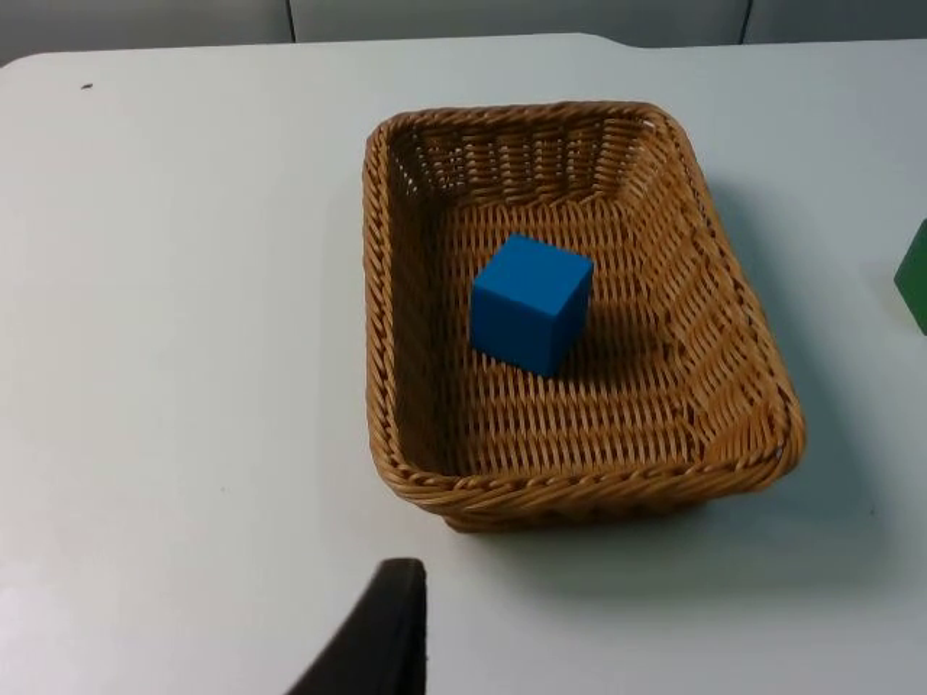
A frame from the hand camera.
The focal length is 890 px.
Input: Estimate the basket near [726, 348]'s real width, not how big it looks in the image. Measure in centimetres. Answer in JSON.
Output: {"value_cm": 20.0}
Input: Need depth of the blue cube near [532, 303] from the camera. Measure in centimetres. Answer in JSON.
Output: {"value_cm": 46.6}
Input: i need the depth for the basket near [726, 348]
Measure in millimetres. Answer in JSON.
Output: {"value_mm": 465}
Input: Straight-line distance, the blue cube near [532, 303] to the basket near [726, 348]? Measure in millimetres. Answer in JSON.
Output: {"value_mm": 104}
